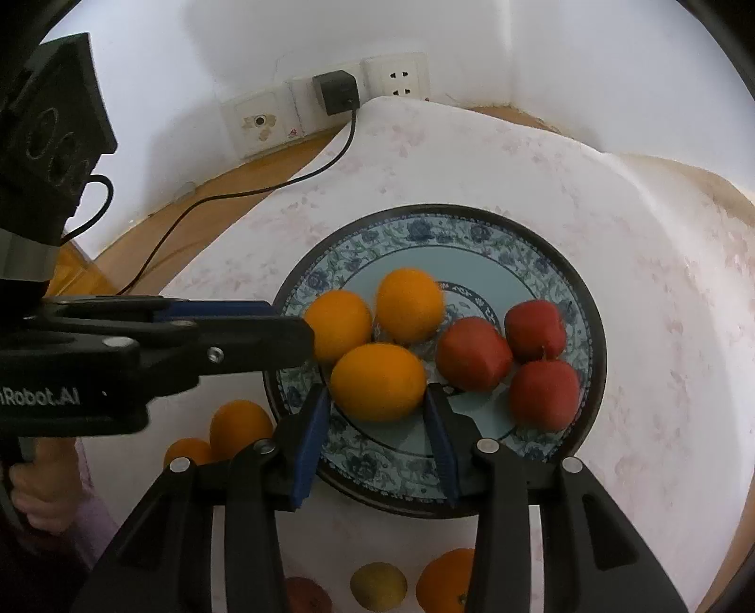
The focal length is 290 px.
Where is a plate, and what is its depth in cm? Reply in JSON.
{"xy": [489, 264], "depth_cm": 16.6}
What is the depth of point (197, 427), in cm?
13.8
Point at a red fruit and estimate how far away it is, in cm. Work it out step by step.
Location: (473, 356)
Edges: (449, 382), (496, 330)
Size in pixels = sqrt((496 - 449)**2 + (382 - 330)**2) = 70 px
Real size ~ 2.9 cm
Distance = focal length * real size / size in pixels = 290 * 2.9 / 70 = 12.0 cm
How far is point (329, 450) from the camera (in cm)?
11.4
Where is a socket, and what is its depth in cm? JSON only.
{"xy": [402, 75], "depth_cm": 28.1}
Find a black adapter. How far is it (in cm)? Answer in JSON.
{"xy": [336, 88], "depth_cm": 22.7}
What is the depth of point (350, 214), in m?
0.216
